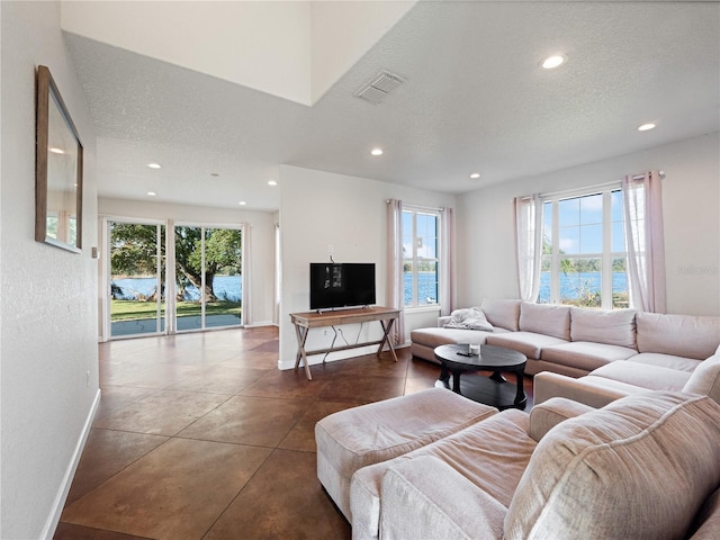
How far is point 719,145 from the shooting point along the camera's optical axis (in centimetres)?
315

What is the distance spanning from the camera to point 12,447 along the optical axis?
3.75ft

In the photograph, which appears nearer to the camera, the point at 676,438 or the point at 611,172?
the point at 676,438

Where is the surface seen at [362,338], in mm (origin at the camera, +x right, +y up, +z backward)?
(43, -1038, -4754)

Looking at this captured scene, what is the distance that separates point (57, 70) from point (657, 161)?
536cm

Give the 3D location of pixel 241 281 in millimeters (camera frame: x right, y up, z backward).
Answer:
(-2683, -267, -7047)

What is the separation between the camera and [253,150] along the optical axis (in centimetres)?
361

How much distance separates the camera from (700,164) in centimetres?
326

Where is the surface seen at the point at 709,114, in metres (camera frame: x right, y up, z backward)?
(3.13, 1.40, -2.80)

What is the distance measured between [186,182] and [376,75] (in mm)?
3964

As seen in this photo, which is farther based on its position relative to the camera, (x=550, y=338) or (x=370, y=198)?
(x=370, y=198)

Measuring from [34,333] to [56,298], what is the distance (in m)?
0.43

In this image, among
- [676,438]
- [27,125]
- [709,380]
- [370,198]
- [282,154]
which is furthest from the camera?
[370,198]

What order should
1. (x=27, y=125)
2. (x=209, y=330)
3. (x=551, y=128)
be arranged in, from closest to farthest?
(x=27, y=125) < (x=551, y=128) < (x=209, y=330)

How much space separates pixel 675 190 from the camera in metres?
3.42

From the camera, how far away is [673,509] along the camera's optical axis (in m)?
0.68

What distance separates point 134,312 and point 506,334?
6.71 metres

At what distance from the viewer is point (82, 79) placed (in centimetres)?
224

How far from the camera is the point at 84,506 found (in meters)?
1.72

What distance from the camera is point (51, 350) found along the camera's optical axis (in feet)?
5.19

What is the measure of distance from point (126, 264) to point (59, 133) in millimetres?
5275

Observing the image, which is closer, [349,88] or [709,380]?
[709,380]

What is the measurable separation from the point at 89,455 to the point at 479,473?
2.61 m
